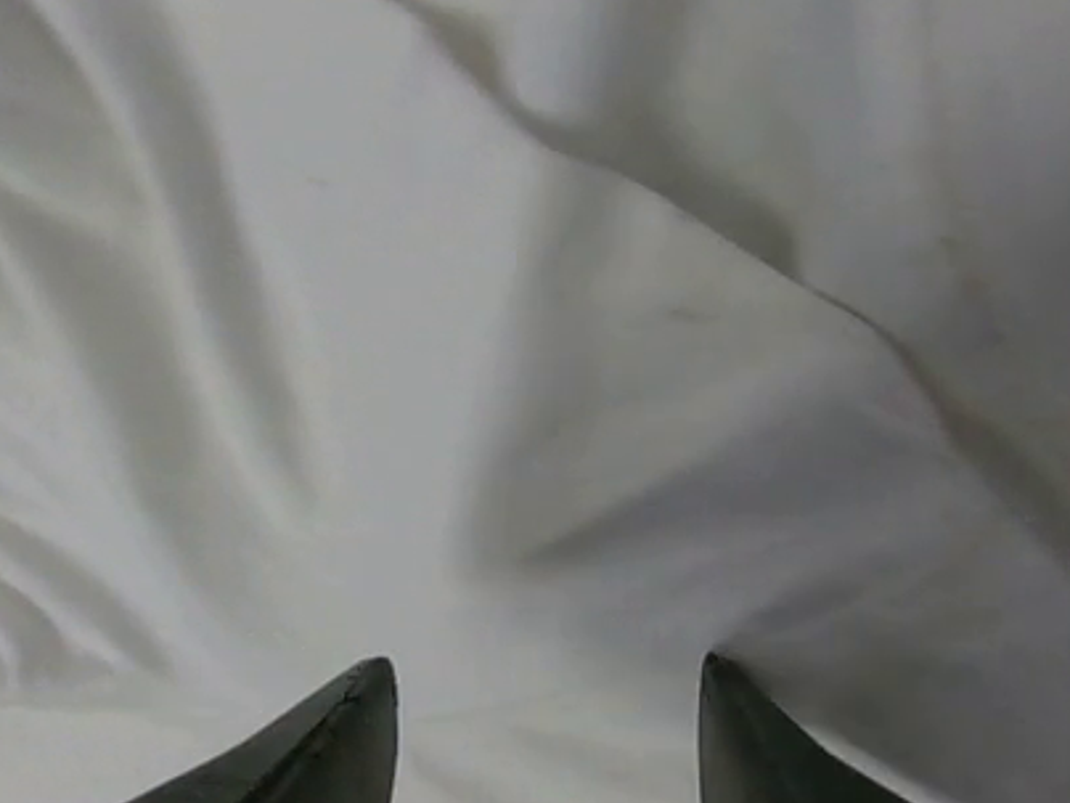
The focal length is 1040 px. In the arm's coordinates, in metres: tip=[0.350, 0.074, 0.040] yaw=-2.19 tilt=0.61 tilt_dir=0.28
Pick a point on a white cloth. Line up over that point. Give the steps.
White cloth: at (284, 306)
Where the gripper would land: (618, 611)
Offset right in the picture ~ -0.061 m
Offset up in the picture ~ 0.041 m
Picture right, in the arm's axes = (cos(yaw), sin(yaw)) = (cos(-2.19), sin(-2.19)) = (-0.580, -0.814)
Picture up, in the arm's axes = (-sin(yaw), cos(yaw)) = (0.814, -0.580)
Move = offset right * picture right + offset up * picture up = -0.061 * (-0.580, -0.814) + 0.041 * (0.814, -0.580) = (0.069, 0.026) m
Goal = tip + move = (0.350, 0.074) + (0.069, 0.026) = (0.419, 0.100) m
Length of the move = sqrt(0.069**2 + 0.026**2) = 0.074 m
Lined up to begin with (within 0.02 m)? 0.074 >= 0.02, so no
